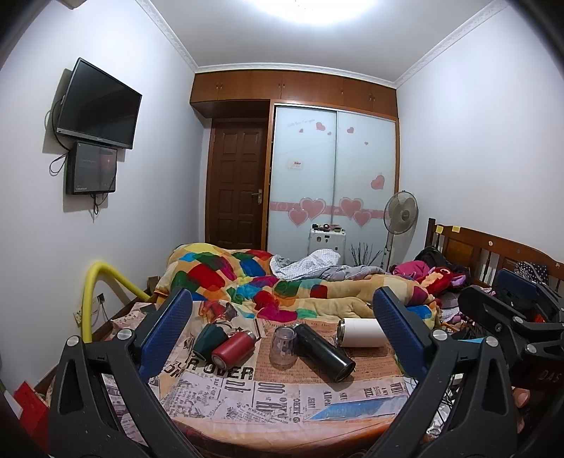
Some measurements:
Tell me the distance between the camera and the spot at [190, 203]. Round it.

2.7m

Roughly how much farther back than the spot at [148, 182] is the spot at [324, 199]? Round it.

0.7m

Is it the spot at [353, 164] or the spot at [98, 231] that's closer to the camera?

The spot at [98, 231]

